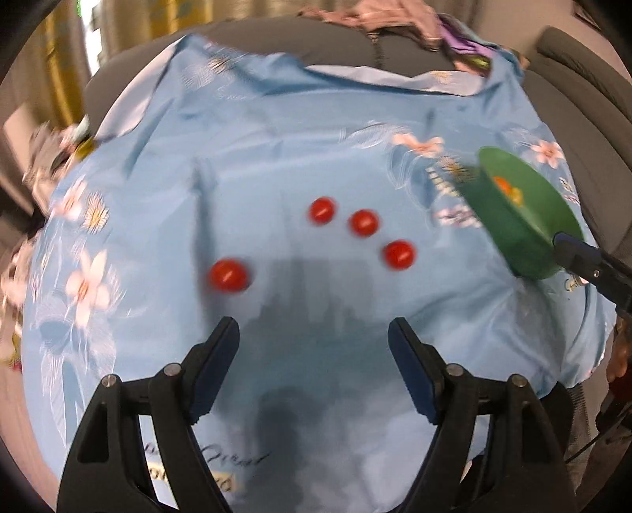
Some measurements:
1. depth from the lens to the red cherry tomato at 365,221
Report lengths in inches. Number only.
8.9
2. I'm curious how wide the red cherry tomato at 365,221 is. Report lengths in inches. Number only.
1.1
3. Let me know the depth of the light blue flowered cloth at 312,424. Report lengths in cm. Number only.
13.3
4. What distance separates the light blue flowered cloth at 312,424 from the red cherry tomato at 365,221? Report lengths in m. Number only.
0.179
